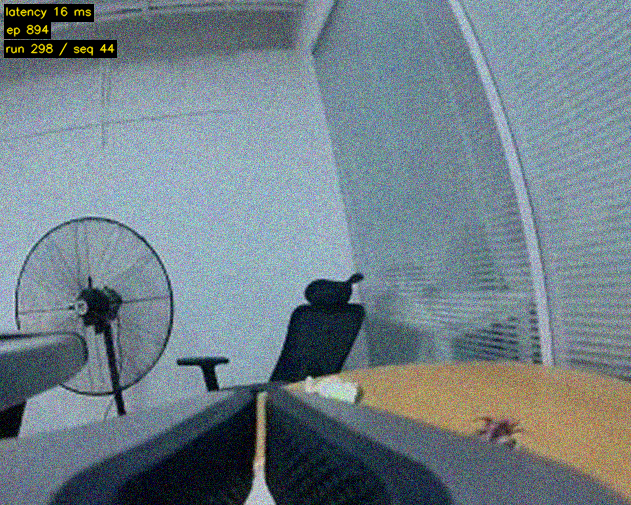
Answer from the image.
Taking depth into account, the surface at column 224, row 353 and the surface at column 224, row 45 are 6.6 feet apart.
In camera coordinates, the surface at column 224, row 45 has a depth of 6.6 feet.
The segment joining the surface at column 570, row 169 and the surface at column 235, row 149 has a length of 5.5 feet.
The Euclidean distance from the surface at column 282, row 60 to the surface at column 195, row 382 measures 6.9 feet.
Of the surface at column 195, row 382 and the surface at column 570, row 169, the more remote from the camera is the surface at column 195, row 382.
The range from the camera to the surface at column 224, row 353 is 5.8 feet.
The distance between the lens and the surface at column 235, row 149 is 6.3 feet.
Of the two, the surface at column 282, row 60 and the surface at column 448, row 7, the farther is the surface at column 282, row 60.
